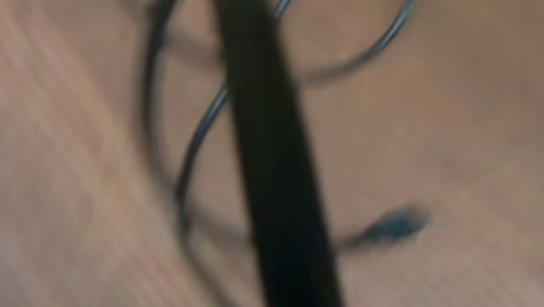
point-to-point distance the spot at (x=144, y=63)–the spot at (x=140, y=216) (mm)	84
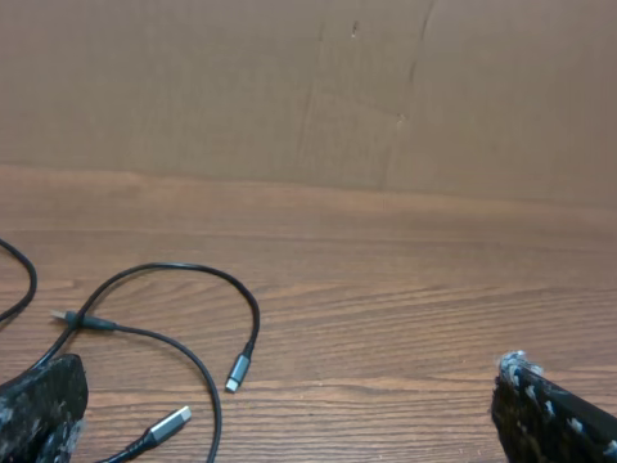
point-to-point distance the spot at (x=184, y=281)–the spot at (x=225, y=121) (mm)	269
